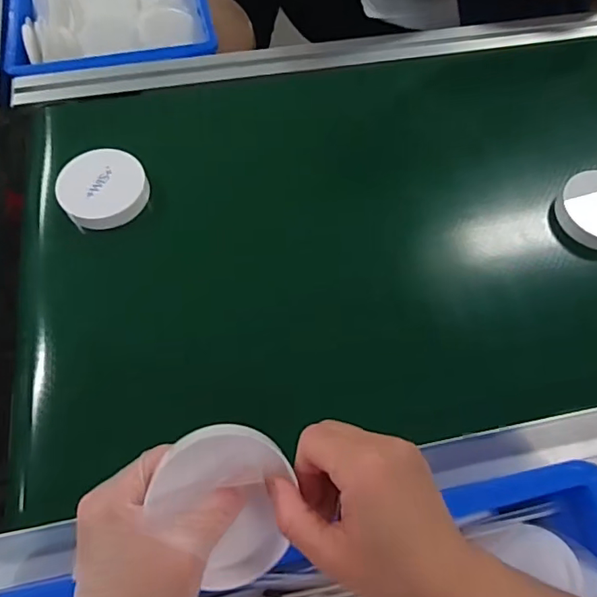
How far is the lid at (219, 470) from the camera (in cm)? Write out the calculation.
Opposite edges: (219, 424), (219, 592)
True size ≈ 8.4 cm
Size in the image = 592 - 424 = 168 px
Focal length ≈ 500 px
Distance = focal length × true size / size in the image = 500 × 8.4 / 168 = 25.0 cm
